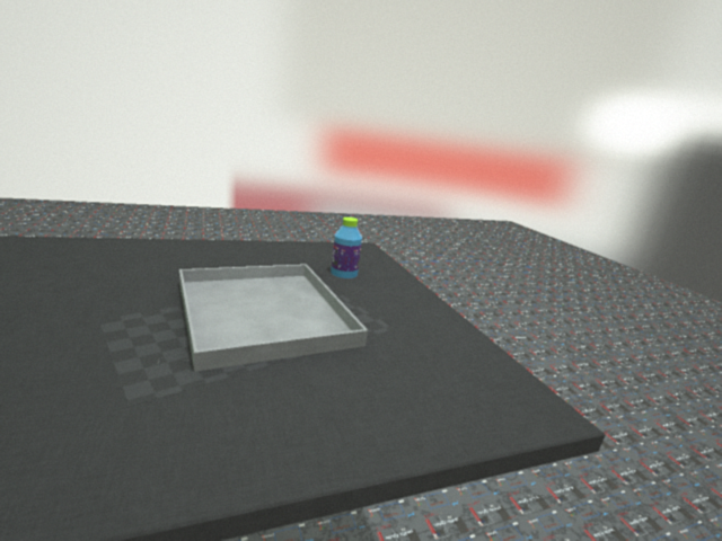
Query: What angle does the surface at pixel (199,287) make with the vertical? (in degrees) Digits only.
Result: 90
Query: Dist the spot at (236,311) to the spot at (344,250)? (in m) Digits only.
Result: 0.268
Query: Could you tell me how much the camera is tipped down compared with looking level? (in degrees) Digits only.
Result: 20
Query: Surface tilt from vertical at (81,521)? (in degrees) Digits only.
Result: 90
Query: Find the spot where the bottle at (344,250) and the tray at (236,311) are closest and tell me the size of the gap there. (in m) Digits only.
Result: 0.062
